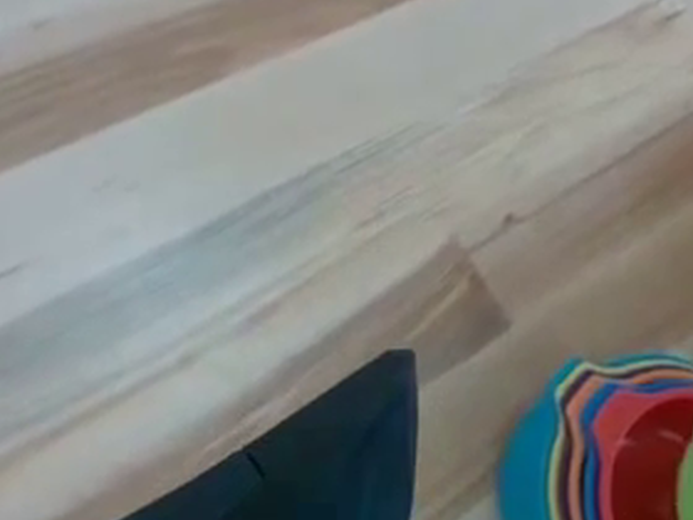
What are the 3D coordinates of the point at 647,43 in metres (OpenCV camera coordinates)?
(0.134, -0.098, 0.341)

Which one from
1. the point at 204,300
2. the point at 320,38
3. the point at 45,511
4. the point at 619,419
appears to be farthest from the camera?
the point at 320,38

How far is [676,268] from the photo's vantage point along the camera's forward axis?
1.031ft

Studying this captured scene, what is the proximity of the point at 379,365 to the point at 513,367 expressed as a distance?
0.658 ft

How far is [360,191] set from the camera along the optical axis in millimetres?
298

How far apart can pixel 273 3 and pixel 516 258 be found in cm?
13.3

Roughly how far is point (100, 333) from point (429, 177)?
0.12 meters

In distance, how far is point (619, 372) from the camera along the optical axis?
23.9 centimetres

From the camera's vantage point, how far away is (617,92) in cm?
33.0

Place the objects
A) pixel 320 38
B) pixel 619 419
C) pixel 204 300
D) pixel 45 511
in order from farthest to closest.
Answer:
pixel 320 38 → pixel 204 300 → pixel 45 511 → pixel 619 419

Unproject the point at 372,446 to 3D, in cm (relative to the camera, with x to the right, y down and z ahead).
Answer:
(0.3, 1.9, 8.2)

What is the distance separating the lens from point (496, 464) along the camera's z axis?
0.28 metres

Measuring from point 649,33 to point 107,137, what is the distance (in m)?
0.23

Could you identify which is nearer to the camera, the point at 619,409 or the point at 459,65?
the point at 619,409

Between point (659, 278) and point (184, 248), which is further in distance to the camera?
point (659, 278)

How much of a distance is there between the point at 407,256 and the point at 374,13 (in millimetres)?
99

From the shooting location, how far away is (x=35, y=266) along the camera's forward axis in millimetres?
273

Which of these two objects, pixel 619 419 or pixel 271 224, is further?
pixel 271 224

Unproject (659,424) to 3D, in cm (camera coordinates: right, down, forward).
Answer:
(9.4, 5.0, 23.0)

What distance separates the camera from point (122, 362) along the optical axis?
0.27m

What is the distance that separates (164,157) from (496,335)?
0.13 metres

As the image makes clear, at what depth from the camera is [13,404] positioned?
0.26 m

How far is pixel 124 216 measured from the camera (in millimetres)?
282
